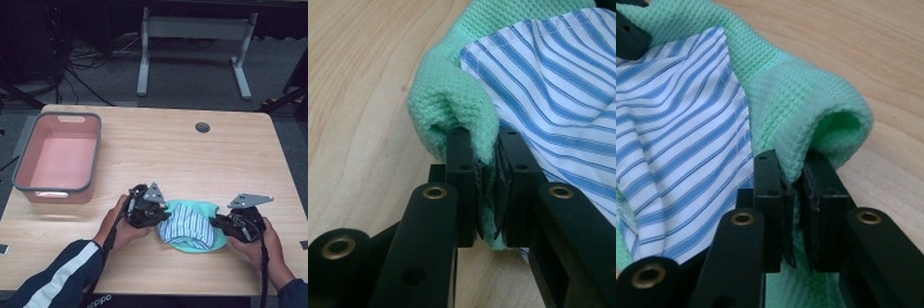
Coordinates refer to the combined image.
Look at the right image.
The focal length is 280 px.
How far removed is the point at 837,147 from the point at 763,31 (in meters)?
0.129

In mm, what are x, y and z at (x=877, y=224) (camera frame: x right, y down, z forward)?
(25, 17, 66)

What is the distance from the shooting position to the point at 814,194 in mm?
77

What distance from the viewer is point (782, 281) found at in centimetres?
8.4

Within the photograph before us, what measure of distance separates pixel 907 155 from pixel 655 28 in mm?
152

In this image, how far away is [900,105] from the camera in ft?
0.515

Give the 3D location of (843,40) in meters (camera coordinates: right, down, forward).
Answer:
(0.048, -0.074, 0.182)

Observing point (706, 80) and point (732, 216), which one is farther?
point (706, 80)

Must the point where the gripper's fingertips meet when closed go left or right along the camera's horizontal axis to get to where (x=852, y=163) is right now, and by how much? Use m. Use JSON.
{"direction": "right", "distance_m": 0.036}

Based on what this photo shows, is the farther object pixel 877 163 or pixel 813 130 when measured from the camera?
pixel 877 163

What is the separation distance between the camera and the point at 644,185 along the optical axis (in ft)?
0.339

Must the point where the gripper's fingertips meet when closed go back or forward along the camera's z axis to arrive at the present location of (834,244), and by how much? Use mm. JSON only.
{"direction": "back", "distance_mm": 38}

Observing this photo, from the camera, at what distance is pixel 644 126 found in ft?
0.444

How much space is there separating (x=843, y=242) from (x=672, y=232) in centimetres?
6.1

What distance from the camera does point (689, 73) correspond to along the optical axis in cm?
14.5

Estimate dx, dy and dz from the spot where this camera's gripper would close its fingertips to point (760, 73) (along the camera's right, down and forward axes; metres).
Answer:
(-0.011, -0.047, 0.028)

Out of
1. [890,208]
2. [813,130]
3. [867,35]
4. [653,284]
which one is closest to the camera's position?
[653,284]

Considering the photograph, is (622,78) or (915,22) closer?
(622,78)

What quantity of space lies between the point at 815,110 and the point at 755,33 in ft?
0.283

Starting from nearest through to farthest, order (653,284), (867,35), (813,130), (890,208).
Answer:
(653,284), (813,130), (890,208), (867,35)

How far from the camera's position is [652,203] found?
0.333ft

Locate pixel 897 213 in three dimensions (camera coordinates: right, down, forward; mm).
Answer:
(59, 28, 131)

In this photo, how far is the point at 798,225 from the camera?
0.091 metres

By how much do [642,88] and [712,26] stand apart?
0.050 m

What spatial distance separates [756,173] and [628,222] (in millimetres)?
59

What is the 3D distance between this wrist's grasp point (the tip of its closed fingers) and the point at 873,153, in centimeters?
5.7

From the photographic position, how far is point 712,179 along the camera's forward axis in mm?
116
